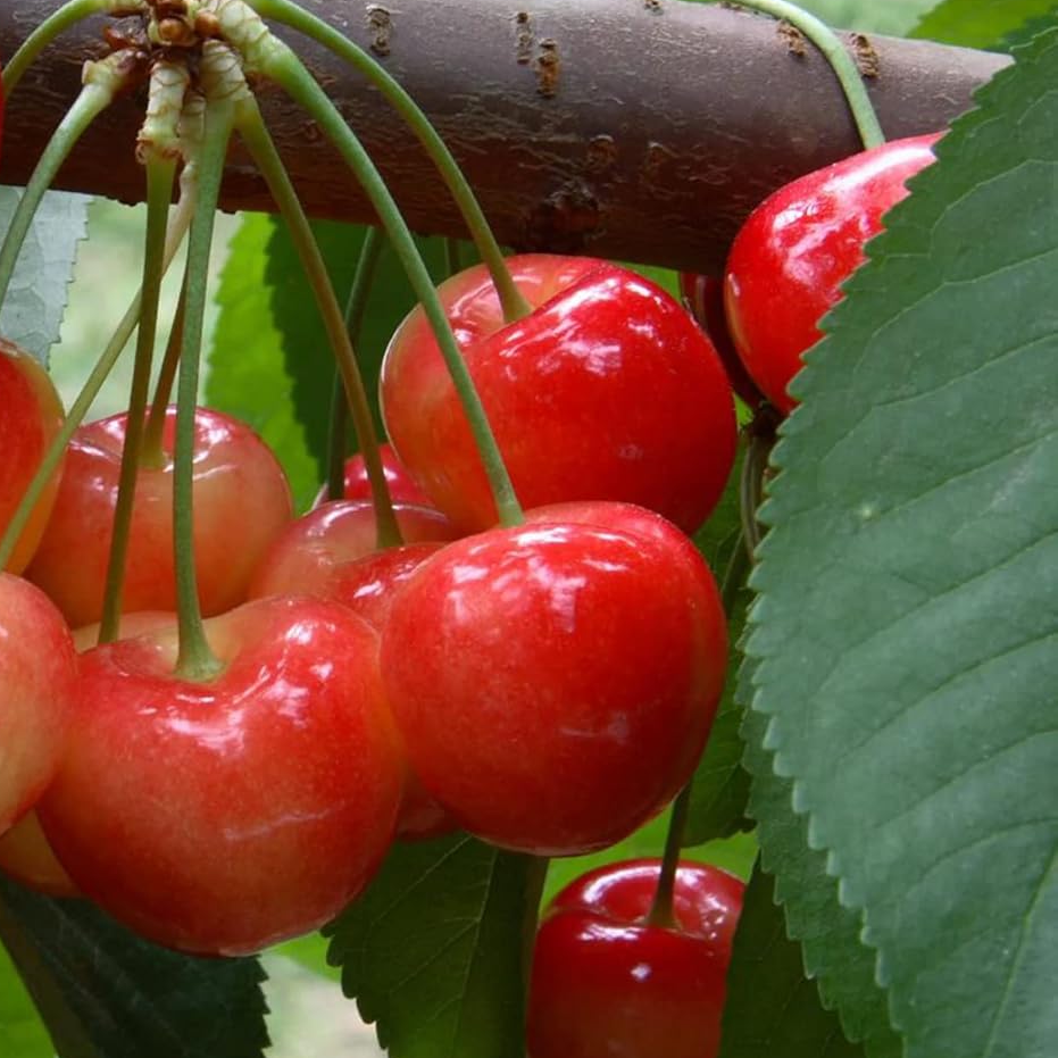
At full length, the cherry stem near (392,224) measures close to 4 centimeters.
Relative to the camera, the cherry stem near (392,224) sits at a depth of 23 centimeters.
